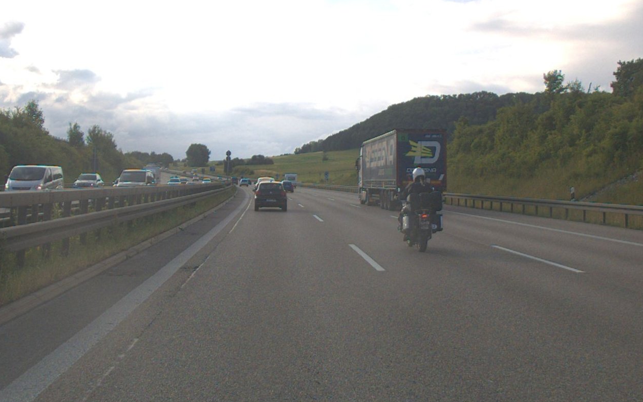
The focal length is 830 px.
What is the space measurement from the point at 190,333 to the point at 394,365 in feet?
7.69

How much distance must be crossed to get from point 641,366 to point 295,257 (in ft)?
33.2

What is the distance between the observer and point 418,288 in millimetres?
12174

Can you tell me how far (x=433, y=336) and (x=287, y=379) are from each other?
2335mm

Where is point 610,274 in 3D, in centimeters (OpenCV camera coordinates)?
(483, 116, 1401)

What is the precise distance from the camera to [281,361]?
7064mm

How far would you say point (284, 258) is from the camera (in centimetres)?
1626

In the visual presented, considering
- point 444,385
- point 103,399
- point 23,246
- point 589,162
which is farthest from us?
point 589,162

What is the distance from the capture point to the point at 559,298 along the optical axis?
11.1m

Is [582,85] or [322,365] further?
[582,85]

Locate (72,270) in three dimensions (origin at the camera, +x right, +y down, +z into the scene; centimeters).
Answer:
(-371, 98, 1225)

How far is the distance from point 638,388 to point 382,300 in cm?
475

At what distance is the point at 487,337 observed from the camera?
27.0ft

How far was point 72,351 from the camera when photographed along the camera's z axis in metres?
7.41

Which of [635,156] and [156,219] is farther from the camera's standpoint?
[635,156]

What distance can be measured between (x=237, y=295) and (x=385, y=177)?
35046 mm

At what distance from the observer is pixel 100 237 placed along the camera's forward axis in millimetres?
17364

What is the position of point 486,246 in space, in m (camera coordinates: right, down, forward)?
(3.91, 1.03, 19.79)

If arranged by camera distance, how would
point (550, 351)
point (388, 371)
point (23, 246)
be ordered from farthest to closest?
point (23, 246) → point (550, 351) → point (388, 371)

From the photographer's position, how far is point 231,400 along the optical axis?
18.9 feet

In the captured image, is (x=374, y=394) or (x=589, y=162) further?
(x=589, y=162)

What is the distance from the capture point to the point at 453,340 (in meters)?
8.15

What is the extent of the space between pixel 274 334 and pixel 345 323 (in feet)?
3.44
